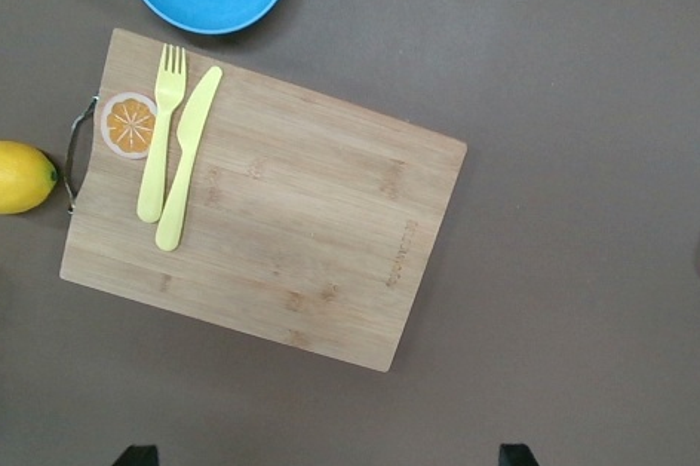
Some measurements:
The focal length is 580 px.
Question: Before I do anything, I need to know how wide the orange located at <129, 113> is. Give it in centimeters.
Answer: Approximately 4.4 centimeters.

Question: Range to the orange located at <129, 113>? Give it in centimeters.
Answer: Approximately 50.3 centimeters.

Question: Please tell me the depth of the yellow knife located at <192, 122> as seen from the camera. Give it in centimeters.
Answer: Approximately 50.8 centimeters.

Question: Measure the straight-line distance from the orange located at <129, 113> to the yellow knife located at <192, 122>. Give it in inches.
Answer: Approximately 2.1 inches.

